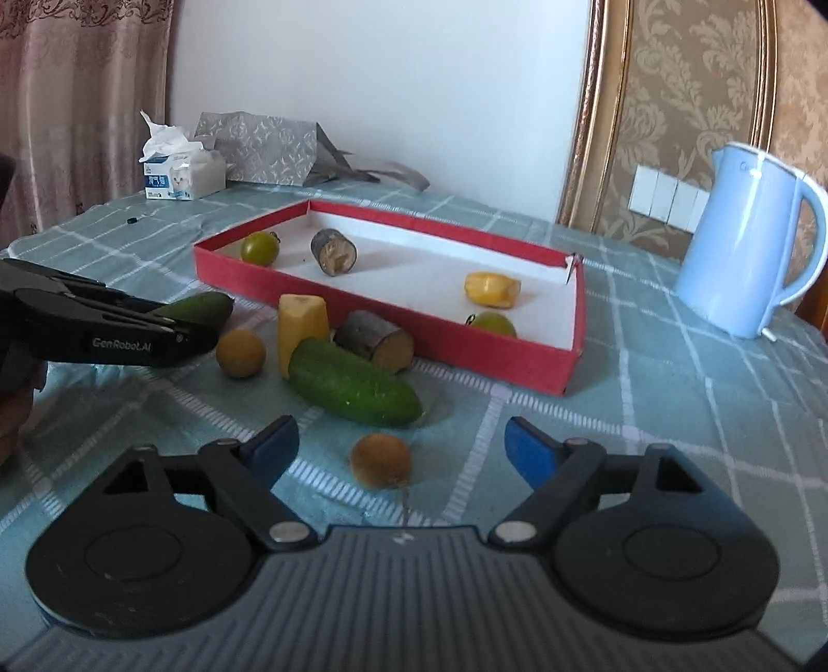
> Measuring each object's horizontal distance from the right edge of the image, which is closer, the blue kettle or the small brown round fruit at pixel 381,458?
The blue kettle
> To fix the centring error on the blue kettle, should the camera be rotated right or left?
Right
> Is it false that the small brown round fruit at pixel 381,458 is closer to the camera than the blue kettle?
No
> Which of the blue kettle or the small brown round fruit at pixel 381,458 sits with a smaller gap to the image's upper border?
The blue kettle
